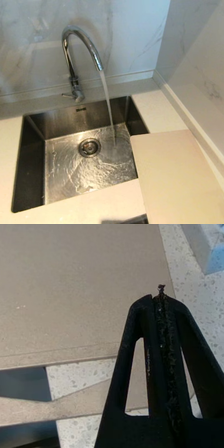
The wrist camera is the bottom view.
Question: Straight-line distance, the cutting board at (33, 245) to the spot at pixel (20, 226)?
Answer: approximately 3.2 cm

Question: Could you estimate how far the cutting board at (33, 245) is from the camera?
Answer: approximately 36.5 cm

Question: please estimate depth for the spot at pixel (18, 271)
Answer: approximately 35.3 cm

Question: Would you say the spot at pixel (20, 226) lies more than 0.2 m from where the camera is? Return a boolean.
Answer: true

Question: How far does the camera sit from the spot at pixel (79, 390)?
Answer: approximately 30.0 cm

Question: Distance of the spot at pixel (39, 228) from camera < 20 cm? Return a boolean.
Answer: false

